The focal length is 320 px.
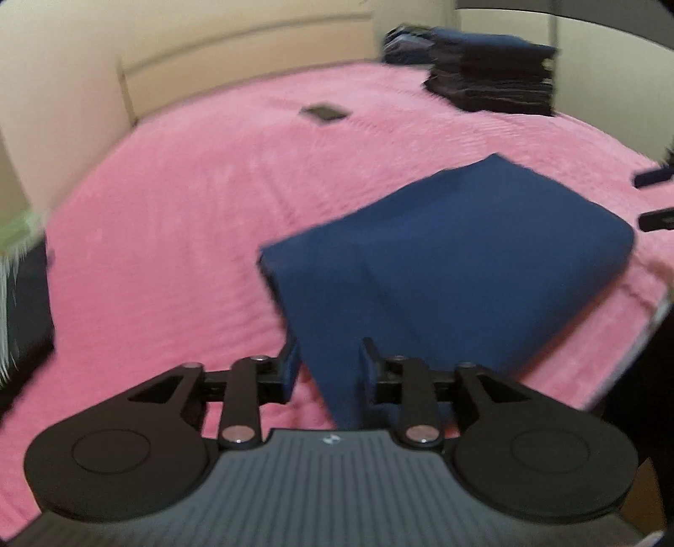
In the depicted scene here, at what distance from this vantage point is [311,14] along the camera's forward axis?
143.8 centimetres

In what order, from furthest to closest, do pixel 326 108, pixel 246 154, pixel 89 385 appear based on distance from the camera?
pixel 326 108
pixel 246 154
pixel 89 385

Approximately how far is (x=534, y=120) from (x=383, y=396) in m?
0.80

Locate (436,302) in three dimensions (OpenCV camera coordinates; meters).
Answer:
(0.067, 0.021, 0.192)

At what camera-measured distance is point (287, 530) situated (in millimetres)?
35

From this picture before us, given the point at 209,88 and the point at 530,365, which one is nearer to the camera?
the point at 530,365

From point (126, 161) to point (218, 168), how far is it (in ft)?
1.50

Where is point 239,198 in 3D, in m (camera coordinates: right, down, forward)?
(-0.128, -0.098, 0.412)

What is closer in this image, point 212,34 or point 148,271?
point 148,271

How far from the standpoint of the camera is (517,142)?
18.82 inches

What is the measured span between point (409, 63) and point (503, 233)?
1.92m

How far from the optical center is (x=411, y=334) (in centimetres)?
17.8

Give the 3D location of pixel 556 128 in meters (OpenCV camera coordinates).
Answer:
(0.538, -0.339, 0.549)

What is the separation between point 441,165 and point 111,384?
48.1 centimetres

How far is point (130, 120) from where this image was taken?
140.8 centimetres

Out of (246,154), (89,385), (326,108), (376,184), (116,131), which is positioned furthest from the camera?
(116,131)

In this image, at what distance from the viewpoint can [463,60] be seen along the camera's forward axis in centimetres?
58.0

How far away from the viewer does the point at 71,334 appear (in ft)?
0.85

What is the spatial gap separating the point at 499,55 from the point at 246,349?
0.83 m

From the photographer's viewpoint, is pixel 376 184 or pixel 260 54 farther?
pixel 260 54

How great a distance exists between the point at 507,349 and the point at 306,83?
4.198 ft

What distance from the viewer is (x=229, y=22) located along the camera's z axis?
1.33m

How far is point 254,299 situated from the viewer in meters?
0.27
